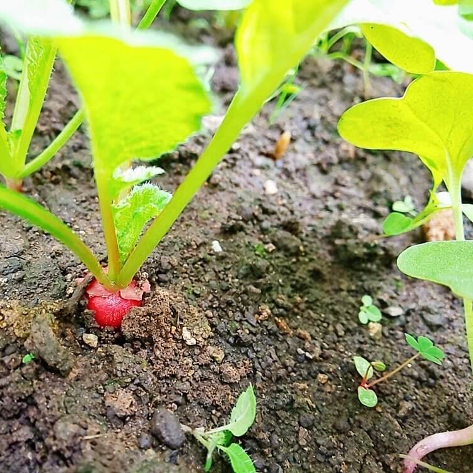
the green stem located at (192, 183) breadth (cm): 0.5
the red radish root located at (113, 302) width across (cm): 2.1
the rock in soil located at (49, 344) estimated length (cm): 2.1
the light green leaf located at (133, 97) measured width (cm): 4.1
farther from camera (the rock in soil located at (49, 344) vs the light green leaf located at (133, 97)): rock in soil
